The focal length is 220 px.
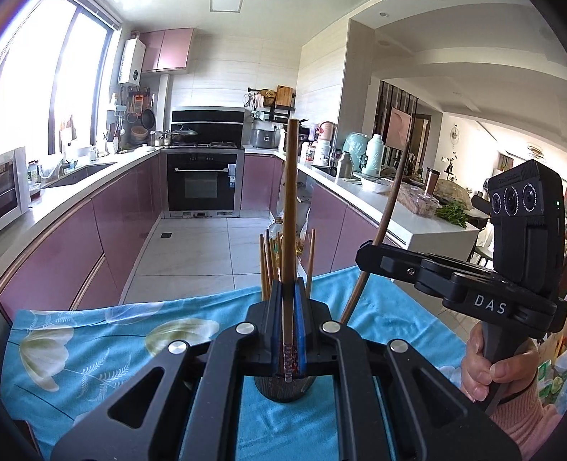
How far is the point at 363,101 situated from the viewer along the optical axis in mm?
1565

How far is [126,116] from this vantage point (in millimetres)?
1741

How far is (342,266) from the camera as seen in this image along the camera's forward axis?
1065 millimetres

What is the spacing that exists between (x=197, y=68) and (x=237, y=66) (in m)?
0.505

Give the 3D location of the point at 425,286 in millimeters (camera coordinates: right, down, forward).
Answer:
(84, 33, 108)

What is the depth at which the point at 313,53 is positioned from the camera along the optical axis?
189.8 cm

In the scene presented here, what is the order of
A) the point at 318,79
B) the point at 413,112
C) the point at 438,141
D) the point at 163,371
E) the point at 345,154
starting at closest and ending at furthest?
the point at 163,371
the point at 345,154
the point at 318,79
the point at 413,112
the point at 438,141

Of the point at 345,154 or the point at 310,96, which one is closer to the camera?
the point at 345,154

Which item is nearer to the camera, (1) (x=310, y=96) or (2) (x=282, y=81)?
(1) (x=310, y=96)

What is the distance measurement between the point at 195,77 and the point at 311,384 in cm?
298.2

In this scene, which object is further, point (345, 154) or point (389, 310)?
point (345, 154)

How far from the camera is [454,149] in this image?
11.142 feet

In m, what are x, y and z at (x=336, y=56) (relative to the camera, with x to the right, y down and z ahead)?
(0.469, -1.557, 1.474)

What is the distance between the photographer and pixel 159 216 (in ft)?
7.126

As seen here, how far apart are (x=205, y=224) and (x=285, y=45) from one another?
249.8 centimetres

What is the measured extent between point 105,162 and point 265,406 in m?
1.837

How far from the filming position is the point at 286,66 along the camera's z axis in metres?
2.292

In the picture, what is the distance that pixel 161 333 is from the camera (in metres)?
0.303

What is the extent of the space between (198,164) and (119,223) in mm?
1183

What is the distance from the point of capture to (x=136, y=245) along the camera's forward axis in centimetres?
143.8

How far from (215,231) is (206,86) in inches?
70.27

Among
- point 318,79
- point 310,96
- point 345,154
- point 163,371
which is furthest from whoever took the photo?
point 310,96

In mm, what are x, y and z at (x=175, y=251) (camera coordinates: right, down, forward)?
(-933, 179, 1748)
